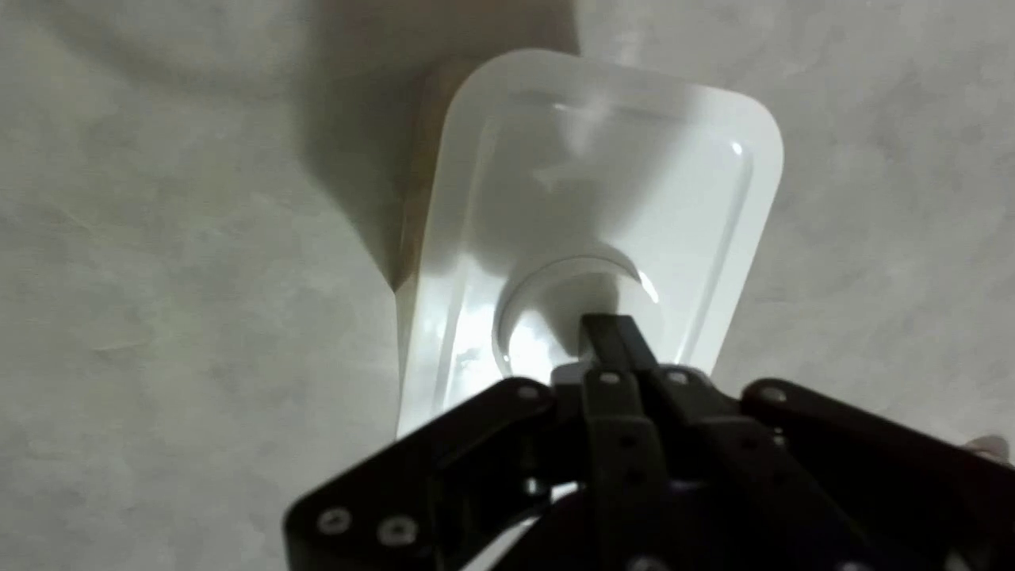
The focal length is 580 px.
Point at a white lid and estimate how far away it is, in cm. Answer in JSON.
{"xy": [611, 163], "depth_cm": 17.0}
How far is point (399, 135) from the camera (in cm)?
30.9
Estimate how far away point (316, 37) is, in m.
0.284
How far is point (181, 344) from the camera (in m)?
0.333
